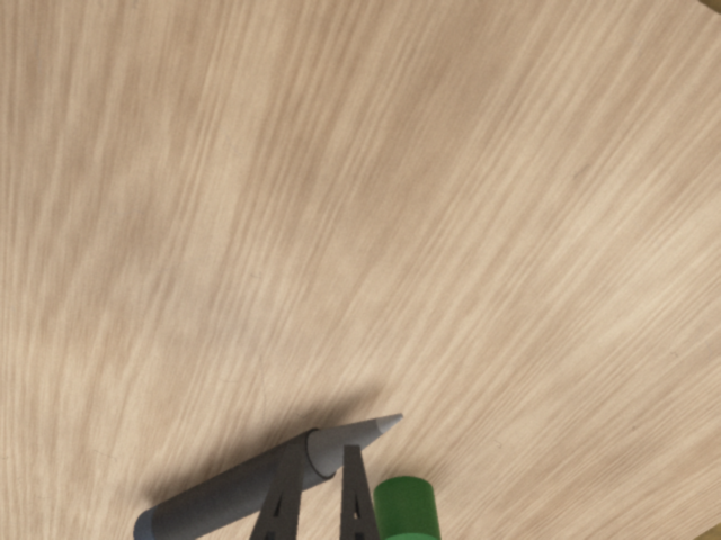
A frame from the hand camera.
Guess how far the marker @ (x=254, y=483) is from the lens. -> The camera is 159 mm from the marker @ (x=254, y=483).
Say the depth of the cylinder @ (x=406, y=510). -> The cylinder @ (x=406, y=510) sits about 172 mm away.
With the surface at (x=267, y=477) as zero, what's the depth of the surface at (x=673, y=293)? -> -22 mm, approximately.
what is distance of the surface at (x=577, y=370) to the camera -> The camera is 152 mm from the surface at (x=577, y=370).
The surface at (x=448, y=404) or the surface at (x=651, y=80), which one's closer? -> The surface at (x=651, y=80) is the nearer one.
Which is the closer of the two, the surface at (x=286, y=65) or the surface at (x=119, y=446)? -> The surface at (x=286, y=65), it seems.
